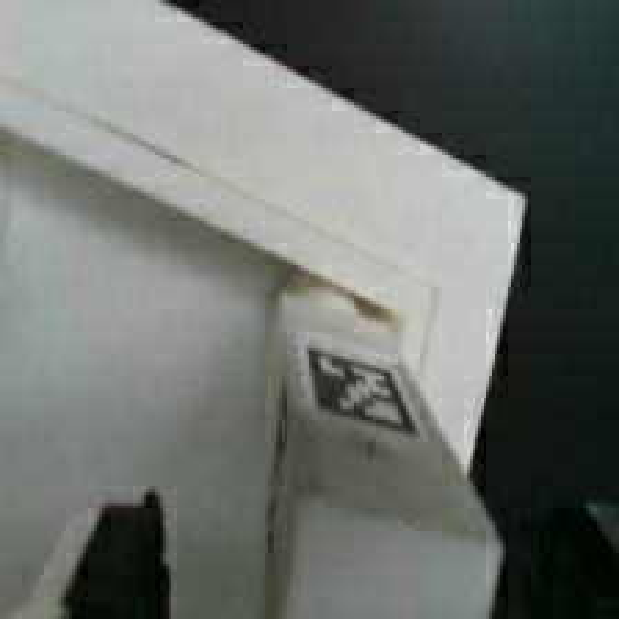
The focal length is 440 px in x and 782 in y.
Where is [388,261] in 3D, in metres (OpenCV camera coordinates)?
(0.021, -0.007, 0.121)

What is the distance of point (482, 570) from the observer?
2.48 inches

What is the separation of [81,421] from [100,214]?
40mm

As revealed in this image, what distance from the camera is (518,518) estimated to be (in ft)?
0.562

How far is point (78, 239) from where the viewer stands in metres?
0.137

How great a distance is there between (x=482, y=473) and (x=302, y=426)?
117 millimetres

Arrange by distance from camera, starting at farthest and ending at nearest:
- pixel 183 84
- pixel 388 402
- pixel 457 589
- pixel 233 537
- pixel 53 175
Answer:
1. pixel 233 537
2. pixel 53 175
3. pixel 183 84
4. pixel 388 402
5. pixel 457 589

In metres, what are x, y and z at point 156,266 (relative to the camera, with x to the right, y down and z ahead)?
(-0.051, -0.007, 0.140)

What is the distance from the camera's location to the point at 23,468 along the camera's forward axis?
0.146 metres

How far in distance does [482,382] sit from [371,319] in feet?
0.117

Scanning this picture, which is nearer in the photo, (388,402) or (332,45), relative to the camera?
(388,402)

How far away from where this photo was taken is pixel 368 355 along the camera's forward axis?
0.104 metres

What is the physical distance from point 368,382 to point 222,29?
81mm

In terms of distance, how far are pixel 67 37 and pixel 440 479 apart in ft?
0.331

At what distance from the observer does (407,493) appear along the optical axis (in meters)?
0.066

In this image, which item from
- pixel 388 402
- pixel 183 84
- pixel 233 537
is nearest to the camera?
pixel 388 402

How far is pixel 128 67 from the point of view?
0.107 metres

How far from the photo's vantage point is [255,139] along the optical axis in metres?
0.112

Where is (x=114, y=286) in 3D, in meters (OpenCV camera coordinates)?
(-0.064, -0.003, 0.140)

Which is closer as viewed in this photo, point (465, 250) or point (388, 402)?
point (388, 402)

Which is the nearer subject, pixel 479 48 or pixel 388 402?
pixel 388 402

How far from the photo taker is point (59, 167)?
0.437ft

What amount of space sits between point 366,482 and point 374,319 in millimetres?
60
